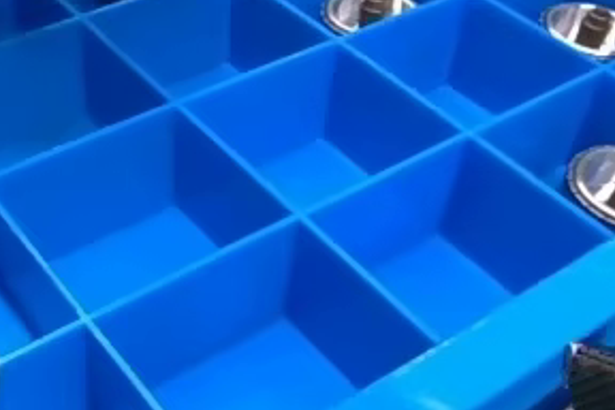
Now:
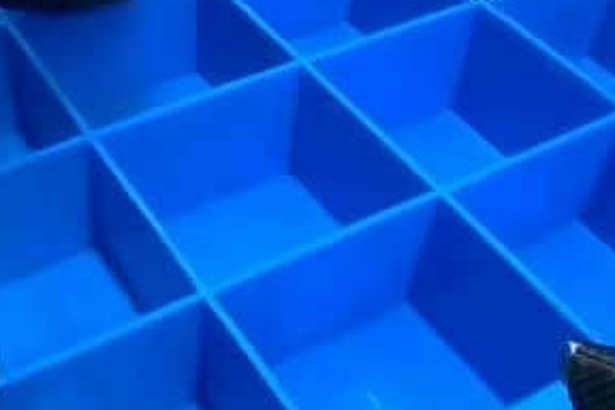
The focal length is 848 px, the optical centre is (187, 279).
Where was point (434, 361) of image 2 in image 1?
[306, 368]
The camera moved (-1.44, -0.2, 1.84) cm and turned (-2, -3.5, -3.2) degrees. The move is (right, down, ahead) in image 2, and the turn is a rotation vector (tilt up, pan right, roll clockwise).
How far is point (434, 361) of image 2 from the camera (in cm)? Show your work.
Same point in image 1: (306, 368)
Lens distortion: small
With the camera's turn undone = (306, 368) rotated by (2, 3.5, 3.2) degrees = (354, 347)
Parallax in x = 354 − 434 = -80 px
Pixels from centre = 354 − 187 = 167 px
Depth = (focal length × move right − pixels from centre × move ahead) ÷ parallax = (848 × (-1.44) − 167 × 1.84) ÷ (-80) = (-1221.12 − 307.28) ÷ (-80) = -1528.4 ÷ (-80) = 19.1 cm
